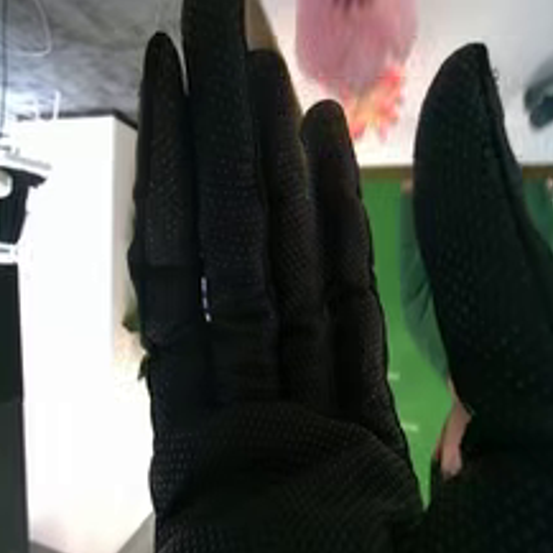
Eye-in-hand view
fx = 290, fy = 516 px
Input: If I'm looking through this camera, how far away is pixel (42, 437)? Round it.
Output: Looking through the camera, pixel (42, 437) is about 261 centimetres away.
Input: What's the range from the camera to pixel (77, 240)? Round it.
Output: Pixel (77, 240) has a depth from the camera of 256 centimetres.
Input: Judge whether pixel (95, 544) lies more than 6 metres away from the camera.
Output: no
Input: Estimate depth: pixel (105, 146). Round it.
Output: The distance from the camera to pixel (105, 146) is 253 centimetres.
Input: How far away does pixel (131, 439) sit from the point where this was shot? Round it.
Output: From the lens, pixel (131, 439) is about 278 centimetres away.
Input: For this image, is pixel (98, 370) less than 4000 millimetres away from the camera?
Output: yes
